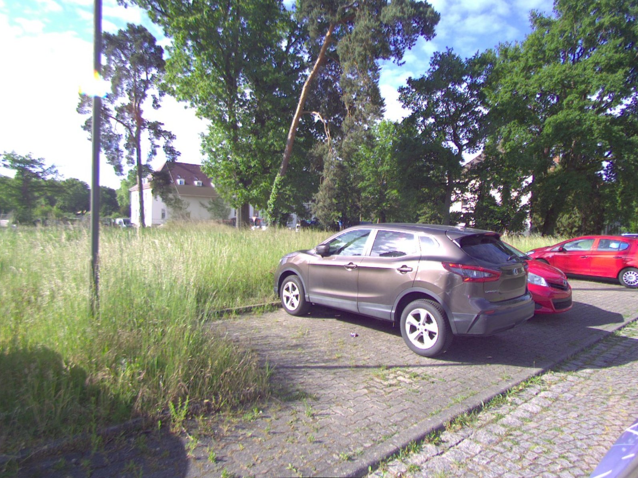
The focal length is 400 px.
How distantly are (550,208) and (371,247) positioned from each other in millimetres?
40967

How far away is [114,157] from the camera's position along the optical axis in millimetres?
42345

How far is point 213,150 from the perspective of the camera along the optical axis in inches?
1354

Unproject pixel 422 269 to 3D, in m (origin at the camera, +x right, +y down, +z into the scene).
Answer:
(1.26, 0.36, 4.78)

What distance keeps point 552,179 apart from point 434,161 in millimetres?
12029

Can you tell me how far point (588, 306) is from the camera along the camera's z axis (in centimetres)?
817

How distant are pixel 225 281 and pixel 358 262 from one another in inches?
124

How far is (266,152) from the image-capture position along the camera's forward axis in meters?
34.2

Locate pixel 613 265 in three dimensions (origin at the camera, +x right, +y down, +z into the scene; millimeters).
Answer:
(8897, 782, 11935)

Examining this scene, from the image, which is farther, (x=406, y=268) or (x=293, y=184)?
(x=293, y=184)

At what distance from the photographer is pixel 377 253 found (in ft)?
18.8

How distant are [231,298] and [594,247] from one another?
11459mm

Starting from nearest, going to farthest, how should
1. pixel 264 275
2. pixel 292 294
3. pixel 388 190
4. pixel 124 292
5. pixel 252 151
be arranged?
pixel 124 292 < pixel 292 294 < pixel 264 275 < pixel 252 151 < pixel 388 190

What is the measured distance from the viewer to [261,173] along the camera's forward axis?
33.8 m

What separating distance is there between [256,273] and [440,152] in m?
26.6

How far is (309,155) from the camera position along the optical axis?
28703 mm

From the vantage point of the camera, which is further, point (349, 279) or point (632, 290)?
point (632, 290)

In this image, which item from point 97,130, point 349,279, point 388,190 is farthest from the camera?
point 388,190

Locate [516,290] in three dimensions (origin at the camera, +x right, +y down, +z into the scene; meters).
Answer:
(2.41, 0.61, 4.84)

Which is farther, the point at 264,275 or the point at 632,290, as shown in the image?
the point at 632,290

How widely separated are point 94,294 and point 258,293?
3.92 m

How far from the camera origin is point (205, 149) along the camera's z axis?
107 feet

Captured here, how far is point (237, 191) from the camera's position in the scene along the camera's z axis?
30097mm
